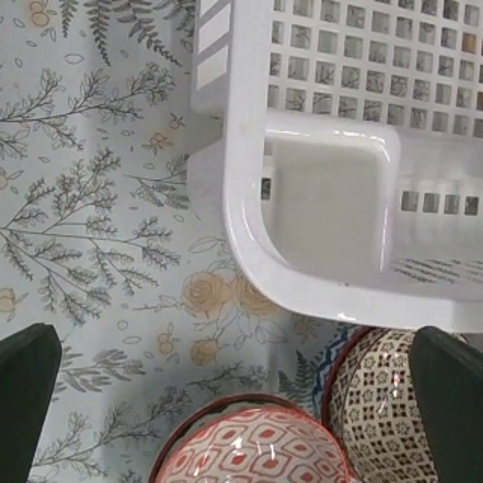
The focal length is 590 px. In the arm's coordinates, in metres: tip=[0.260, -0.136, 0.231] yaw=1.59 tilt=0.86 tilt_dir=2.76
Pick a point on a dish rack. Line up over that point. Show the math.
Dish rack: pixel (459, 112)
Going straight down, the gripper lands at: (84, 258)
Offset right in the picture ≈ 0.273 m
Offset up in the picture ≈ 0.101 m
Picture right, in the arm's axes = (cos(yaw), sin(yaw)) = (cos(1.59), sin(1.59)) = (-0.019, 1.000)
Picture up, in the arm's axes = (-sin(yaw), cos(yaw)) = (-1.000, -0.019)
Move = offset right · picture right + offset up · picture up = 0.273 · (-0.019, 1.000) + 0.101 · (-1.000, -0.019) = (-0.106, 0.271) m
Target = tip + move = (0.260, -0.136) + (-0.106, 0.271) = (0.154, 0.135) m
Distance to move = √((-0.106)² + 0.271²) = 0.291 m
Already lined up (within 0.02 m)? 0.291 ≥ 0.02, so no
